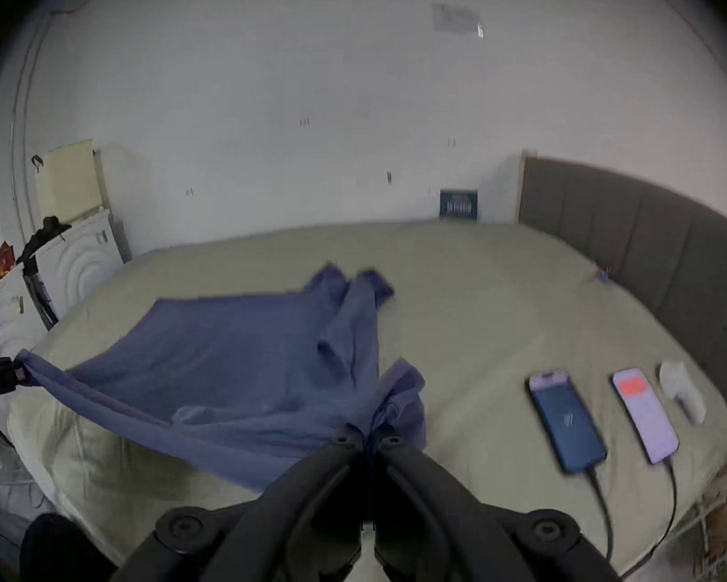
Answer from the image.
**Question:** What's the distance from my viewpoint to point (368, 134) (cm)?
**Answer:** 94 cm

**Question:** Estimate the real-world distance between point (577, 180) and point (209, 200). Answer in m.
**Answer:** 1.49 m

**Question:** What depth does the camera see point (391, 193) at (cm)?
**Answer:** 106 cm

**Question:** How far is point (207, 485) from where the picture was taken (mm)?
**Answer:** 196 mm

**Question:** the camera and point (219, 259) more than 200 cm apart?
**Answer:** No

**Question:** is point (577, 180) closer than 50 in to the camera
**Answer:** Yes

